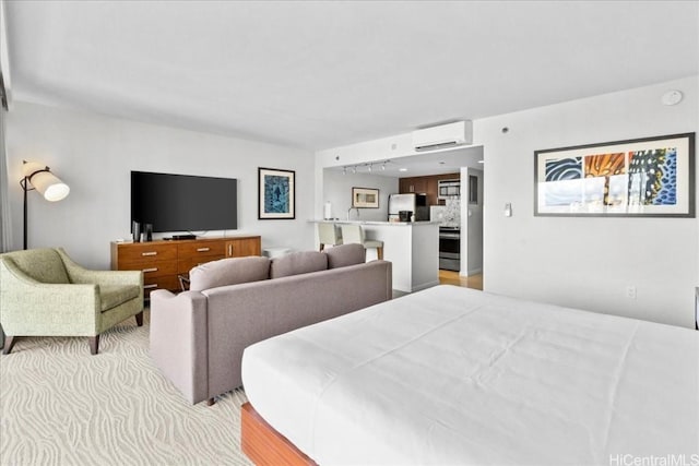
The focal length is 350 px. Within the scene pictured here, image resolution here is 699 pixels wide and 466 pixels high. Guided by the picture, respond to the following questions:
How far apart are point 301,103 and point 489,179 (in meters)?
2.47

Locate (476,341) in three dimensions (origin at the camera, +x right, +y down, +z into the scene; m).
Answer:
(0.58, 0.49, 1.60)

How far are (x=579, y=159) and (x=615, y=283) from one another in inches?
51.9

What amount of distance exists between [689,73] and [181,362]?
4599mm

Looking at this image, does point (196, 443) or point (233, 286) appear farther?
point (233, 286)

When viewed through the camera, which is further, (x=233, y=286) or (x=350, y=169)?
(x=350, y=169)

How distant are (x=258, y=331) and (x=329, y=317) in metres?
0.65

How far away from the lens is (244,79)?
3.16 metres

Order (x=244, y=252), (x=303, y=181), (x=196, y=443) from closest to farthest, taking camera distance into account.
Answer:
(x=196, y=443)
(x=244, y=252)
(x=303, y=181)

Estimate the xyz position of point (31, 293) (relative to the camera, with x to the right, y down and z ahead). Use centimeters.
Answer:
(-259, 49, 286)

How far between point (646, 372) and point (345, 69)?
274 centimetres

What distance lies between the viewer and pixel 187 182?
5094 millimetres

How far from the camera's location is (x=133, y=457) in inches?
66.6

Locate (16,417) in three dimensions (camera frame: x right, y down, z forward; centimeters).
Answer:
(-189, 105, 201)

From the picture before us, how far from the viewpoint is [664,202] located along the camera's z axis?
327 centimetres

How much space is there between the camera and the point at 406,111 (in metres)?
4.16

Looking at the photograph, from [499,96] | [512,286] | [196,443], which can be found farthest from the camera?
[512,286]

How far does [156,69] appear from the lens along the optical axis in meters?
2.93

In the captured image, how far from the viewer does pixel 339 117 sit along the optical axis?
4414mm

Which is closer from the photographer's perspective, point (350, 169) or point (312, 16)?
point (312, 16)

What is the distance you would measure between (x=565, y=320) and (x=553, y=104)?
2.94 meters

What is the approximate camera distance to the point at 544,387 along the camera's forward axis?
1.19 metres

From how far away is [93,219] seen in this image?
4.36m
